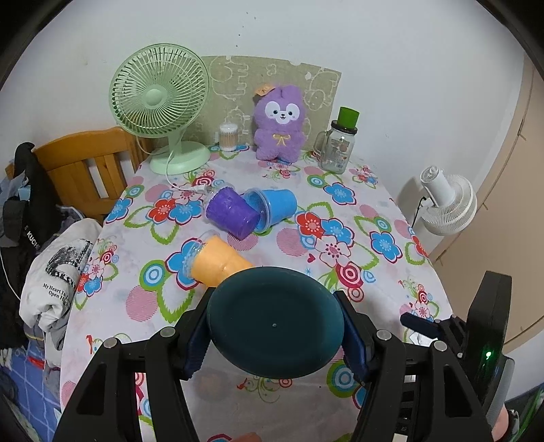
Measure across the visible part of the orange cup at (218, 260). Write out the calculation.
Real size ~ 6.1 cm
Edges: (200, 281), (231, 246)
Apparent size = sqrt((231 - 200)**2 + (281 - 246)**2) = 47 px
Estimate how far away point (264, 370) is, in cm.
7.6
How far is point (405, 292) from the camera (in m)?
0.317
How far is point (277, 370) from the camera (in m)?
0.076
